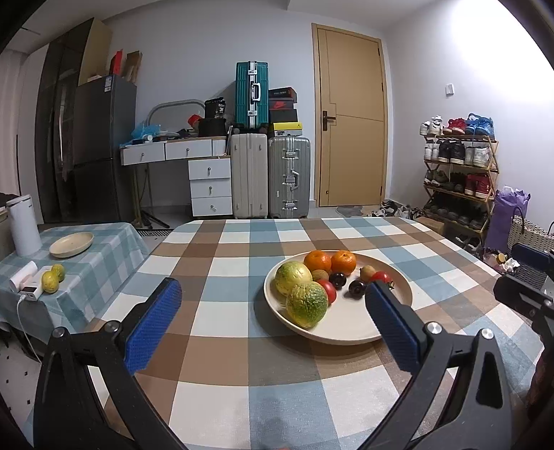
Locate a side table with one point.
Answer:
(99, 256)

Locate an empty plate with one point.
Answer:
(71,244)

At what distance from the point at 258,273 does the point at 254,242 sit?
0.442ft

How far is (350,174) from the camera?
314.8cm

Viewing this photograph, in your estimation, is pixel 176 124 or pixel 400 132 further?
pixel 400 132

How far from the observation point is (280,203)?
7.135 feet

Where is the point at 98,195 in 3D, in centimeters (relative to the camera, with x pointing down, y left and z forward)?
(-31.4, 204.4, 191.1)

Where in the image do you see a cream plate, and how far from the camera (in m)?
(365, 331), 0.238 m

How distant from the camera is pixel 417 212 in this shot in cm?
227.8

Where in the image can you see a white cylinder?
[25, 225]

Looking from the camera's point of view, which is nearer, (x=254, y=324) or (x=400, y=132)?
(x=254, y=324)

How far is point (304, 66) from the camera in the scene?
97.87 inches

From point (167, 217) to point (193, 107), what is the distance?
1.39m

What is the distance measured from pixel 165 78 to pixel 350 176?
3044mm

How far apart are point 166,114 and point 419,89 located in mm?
3434

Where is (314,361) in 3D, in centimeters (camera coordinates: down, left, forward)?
(15.1, -4.2, 20.8)

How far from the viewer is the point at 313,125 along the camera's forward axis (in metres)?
2.81

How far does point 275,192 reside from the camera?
2133mm

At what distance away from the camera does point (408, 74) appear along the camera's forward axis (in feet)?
7.53

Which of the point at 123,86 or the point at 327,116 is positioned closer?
the point at 123,86

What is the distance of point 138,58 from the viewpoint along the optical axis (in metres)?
1.93
